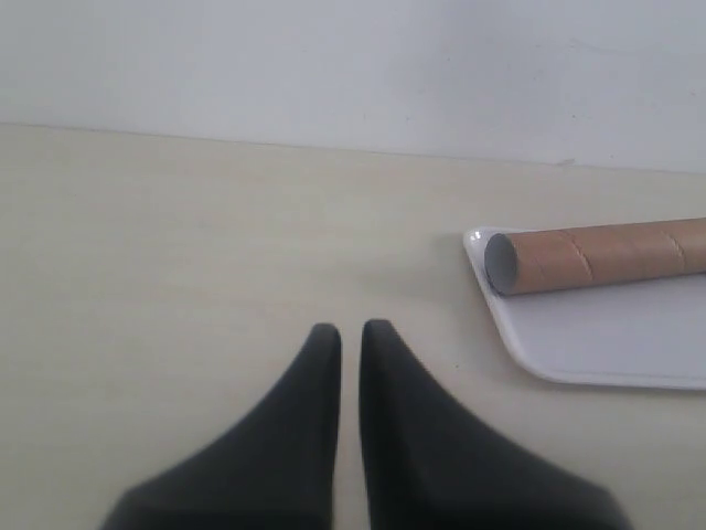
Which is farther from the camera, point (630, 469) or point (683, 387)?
point (683, 387)

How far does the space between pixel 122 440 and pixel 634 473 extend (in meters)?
0.293

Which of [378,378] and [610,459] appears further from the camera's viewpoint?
[610,459]

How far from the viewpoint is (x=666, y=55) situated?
64.7 cm

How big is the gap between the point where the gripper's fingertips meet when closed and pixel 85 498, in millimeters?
224

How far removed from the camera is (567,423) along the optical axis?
34.7 centimetres

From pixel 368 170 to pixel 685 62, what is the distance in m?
0.399

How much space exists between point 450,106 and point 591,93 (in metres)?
0.172

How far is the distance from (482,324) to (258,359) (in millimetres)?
174

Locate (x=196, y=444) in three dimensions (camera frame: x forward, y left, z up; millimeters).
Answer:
(304, 86, -113)

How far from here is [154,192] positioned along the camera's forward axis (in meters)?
0.542

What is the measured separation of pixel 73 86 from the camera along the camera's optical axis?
628 millimetres

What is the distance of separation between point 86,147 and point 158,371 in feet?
1.204

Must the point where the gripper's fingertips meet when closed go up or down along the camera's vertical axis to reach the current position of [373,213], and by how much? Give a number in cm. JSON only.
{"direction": "up", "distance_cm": 5.9}

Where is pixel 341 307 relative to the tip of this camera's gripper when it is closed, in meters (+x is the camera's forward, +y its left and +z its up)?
(0.300, 0.009, -0.020)

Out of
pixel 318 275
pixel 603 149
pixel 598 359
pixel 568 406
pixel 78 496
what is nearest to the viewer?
pixel 78 496

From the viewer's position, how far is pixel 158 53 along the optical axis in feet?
2.013

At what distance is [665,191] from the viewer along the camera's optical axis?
26.90 inches

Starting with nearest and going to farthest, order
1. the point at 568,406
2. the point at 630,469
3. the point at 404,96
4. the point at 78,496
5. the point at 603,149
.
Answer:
the point at 78,496, the point at 630,469, the point at 568,406, the point at 404,96, the point at 603,149

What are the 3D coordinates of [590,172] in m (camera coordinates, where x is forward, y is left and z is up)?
(0.712, -0.312, 0.088)

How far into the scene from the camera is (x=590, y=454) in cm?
32.9

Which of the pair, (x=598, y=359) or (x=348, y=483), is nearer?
(x=348, y=483)

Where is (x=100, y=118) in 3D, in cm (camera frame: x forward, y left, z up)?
(65.0, 29.7, 14.4)

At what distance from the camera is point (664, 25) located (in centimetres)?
62.8

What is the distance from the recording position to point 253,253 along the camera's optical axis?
46.8 cm

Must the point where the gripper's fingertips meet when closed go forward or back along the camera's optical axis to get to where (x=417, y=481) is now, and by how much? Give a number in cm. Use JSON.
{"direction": "back", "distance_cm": 6.1}
